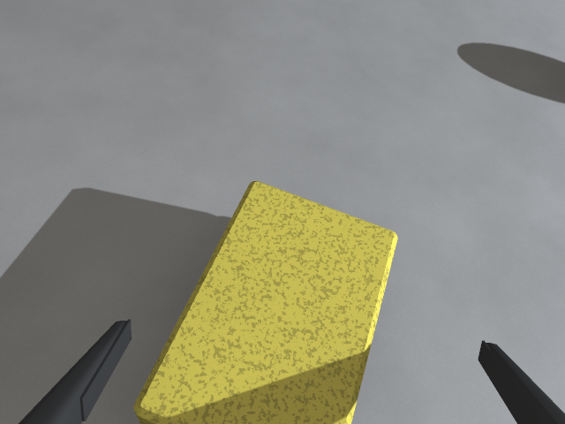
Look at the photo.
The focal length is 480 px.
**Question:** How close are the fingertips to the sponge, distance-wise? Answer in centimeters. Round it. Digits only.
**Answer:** 1

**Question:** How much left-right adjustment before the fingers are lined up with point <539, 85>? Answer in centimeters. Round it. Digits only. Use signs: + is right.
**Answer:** +14

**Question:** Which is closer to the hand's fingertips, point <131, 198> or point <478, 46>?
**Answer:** point <131, 198>

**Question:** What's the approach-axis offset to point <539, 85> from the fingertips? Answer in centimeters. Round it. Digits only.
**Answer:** 17

